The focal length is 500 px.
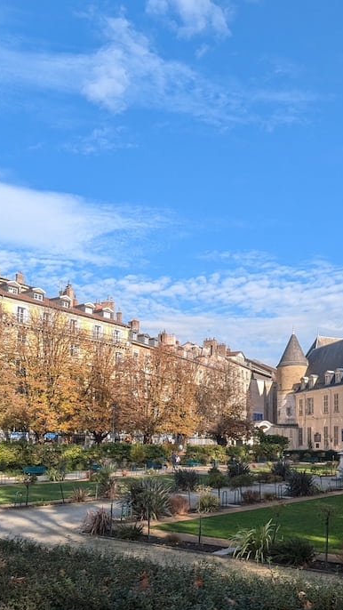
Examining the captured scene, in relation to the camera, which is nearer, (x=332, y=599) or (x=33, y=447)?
(x=332, y=599)

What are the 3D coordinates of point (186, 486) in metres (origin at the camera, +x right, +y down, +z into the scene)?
(0.61, 7.99, 21.14)

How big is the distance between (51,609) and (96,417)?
3504 centimetres

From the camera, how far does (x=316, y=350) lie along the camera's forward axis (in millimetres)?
73103

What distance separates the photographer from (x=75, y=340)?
144ft

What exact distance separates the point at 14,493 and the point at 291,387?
5648cm

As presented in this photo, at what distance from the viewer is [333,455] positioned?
45770 mm

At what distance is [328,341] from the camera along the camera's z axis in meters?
74.3

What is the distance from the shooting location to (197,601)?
136 inches

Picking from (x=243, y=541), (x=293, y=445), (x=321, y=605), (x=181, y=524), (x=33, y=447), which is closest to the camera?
(x=321, y=605)

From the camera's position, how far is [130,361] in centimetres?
4853

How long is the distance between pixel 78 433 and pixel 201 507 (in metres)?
31.5

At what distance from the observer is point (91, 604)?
3.65m

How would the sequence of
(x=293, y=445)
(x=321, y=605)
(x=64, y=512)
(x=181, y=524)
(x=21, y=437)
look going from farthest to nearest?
(x=293, y=445)
(x=21, y=437)
(x=64, y=512)
(x=181, y=524)
(x=321, y=605)

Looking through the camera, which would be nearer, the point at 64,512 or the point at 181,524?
the point at 181,524

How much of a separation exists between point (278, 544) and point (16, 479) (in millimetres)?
21285

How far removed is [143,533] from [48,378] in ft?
87.9

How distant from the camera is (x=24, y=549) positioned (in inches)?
225

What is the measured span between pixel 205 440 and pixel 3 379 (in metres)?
34.5

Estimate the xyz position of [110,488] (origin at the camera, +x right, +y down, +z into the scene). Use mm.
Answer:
(-2384, 7160, 18979)

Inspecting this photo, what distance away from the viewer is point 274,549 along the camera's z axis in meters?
9.43

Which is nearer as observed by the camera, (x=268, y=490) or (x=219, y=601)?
(x=219, y=601)

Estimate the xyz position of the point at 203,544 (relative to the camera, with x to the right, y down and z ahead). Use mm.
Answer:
(684, 5419, 10661)
